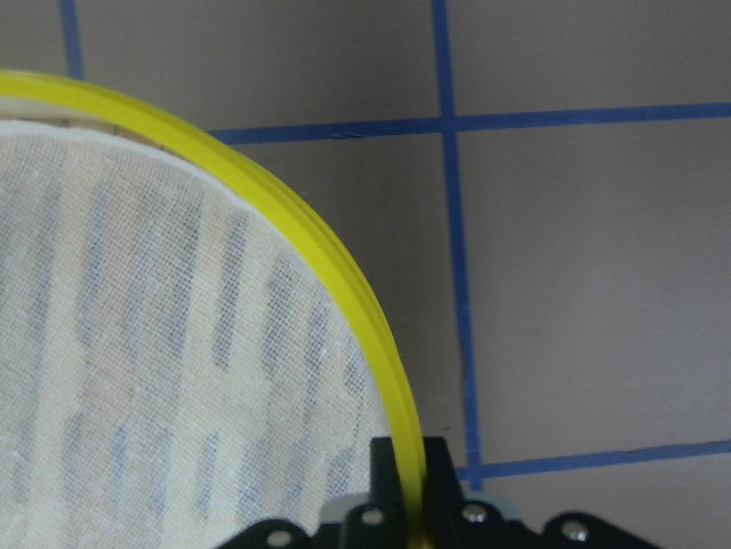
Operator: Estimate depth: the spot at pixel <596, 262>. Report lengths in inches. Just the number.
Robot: 14.3
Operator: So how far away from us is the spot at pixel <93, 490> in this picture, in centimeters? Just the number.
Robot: 17.8
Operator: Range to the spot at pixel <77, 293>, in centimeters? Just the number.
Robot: 16.9
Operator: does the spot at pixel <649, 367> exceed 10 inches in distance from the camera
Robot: Yes.
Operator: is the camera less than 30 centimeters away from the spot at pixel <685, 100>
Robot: No.
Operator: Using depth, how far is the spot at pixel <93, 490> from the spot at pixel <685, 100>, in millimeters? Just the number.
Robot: 408
